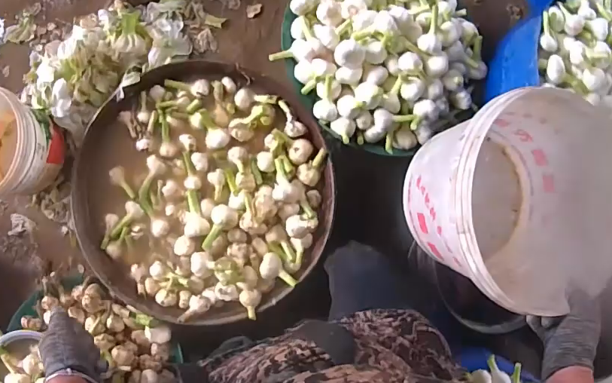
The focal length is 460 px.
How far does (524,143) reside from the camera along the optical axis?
0.66 m

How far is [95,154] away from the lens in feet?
3.52

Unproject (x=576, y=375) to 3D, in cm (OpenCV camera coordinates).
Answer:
(30.4, 18.8, 41.6)

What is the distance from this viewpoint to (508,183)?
2.361ft

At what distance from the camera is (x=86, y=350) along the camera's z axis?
1.581 feet

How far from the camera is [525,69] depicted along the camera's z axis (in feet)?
2.98

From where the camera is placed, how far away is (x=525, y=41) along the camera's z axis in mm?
921

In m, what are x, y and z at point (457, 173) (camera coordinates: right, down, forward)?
(0.160, -0.021, 0.471)

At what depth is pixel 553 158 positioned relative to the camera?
0.61m

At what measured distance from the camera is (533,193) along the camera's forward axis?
2.274 feet

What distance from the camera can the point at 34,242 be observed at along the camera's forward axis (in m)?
1.23
